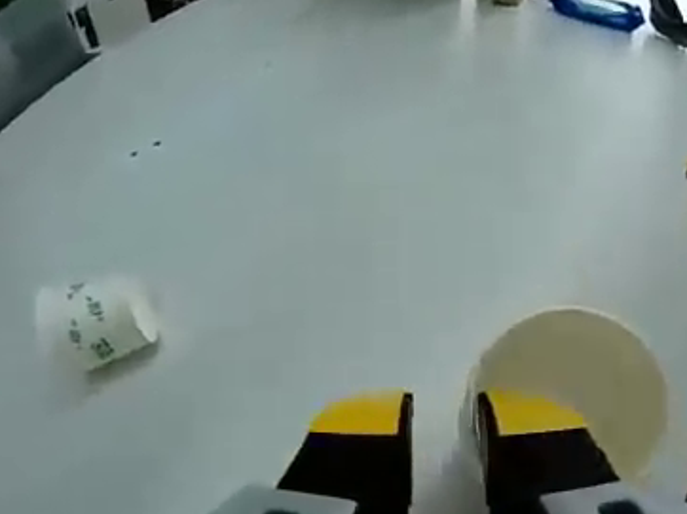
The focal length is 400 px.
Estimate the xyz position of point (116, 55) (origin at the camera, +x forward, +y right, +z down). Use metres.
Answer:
(0.725, -0.548, -0.414)

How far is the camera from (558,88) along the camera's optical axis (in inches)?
15.35

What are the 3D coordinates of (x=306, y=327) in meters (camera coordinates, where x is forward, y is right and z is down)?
(0.272, -0.026, 0.048)

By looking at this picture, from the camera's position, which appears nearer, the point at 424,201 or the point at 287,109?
the point at 424,201

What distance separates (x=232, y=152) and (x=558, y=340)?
0.366 meters

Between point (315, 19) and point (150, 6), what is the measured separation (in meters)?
2.508

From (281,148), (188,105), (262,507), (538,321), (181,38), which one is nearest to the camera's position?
(262,507)

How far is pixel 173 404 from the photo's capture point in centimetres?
25.2

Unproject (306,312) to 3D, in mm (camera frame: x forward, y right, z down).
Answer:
(279, -27, 38)

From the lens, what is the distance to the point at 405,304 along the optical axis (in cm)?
26.8

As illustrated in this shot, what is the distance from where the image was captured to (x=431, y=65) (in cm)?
45.3

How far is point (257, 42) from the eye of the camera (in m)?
0.582

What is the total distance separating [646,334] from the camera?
0.213m

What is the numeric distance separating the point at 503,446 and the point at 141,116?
1.913 feet

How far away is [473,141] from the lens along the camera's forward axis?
355 mm

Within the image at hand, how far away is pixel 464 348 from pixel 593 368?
0.127m

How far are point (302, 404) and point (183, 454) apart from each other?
94mm

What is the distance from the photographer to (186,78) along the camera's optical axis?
0.545 meters

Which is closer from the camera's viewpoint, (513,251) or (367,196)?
(513,251)

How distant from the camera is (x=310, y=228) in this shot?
32.3 centimetres

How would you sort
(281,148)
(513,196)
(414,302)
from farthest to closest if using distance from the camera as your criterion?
(281,148), (513,196), (414,302)

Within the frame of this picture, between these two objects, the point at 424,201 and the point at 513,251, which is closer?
the point at 513,251

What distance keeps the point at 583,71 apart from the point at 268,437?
0.529 metres
